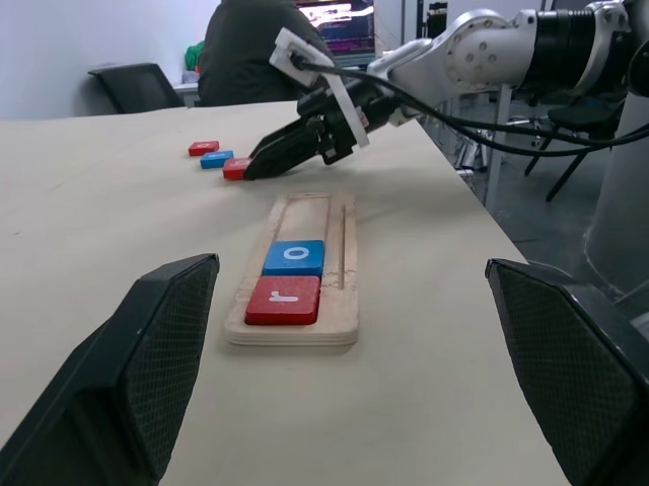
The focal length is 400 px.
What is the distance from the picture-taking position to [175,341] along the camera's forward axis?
0.243 ft

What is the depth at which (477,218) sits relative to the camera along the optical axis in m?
0.28

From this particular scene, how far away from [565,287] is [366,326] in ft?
0.40

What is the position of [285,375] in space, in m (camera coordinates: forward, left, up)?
(0.165, 0.016, -0.054)

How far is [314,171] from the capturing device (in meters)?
0.38

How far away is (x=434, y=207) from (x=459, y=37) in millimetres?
127

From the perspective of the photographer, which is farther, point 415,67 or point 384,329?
point 415,67

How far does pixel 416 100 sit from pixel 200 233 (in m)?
0.20

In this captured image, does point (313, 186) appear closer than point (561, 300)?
No

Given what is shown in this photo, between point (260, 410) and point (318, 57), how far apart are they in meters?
0.26

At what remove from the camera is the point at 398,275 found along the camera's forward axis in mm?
223

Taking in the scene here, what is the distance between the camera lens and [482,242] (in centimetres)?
25.0

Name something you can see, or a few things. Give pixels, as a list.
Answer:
- dark chair (137, 86)
- seated person (253, 42)

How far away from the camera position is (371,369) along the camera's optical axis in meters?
0.17

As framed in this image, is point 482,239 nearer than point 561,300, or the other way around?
point 561,300

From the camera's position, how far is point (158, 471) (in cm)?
6.7

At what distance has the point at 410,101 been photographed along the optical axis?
31.2 centimetres

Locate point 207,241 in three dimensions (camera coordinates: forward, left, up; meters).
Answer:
(0.275, 0.080, 0.002)
